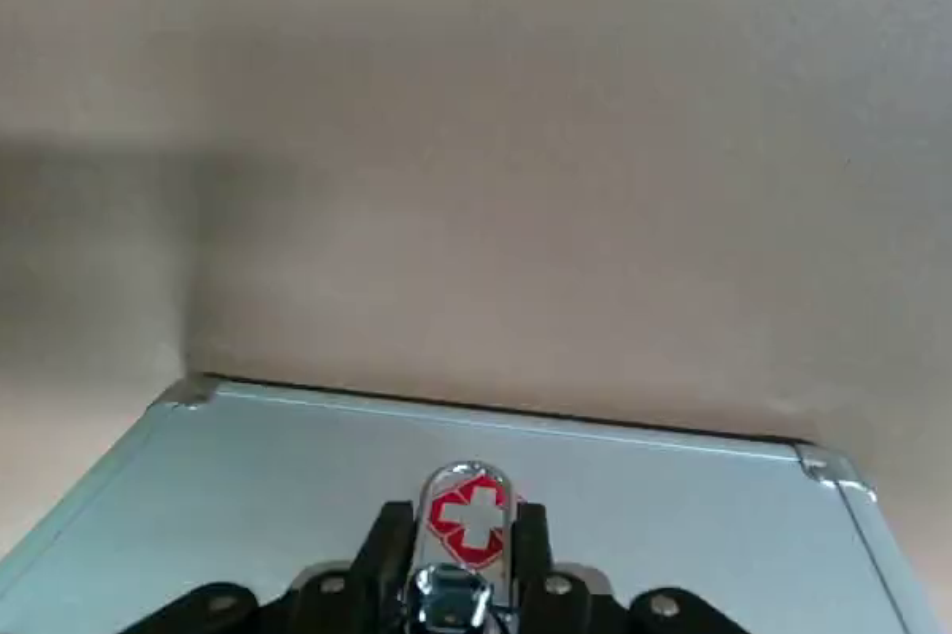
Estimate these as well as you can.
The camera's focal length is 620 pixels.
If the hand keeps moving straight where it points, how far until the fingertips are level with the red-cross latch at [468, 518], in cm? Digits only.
0.9
